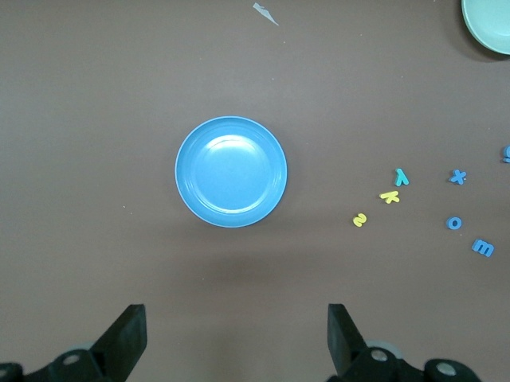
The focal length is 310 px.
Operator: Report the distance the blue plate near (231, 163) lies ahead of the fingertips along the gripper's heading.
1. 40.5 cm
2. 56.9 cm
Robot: 1.
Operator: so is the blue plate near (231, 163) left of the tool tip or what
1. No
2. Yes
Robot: 2.
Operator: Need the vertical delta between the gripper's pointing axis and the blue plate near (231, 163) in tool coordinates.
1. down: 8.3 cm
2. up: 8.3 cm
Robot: 2.
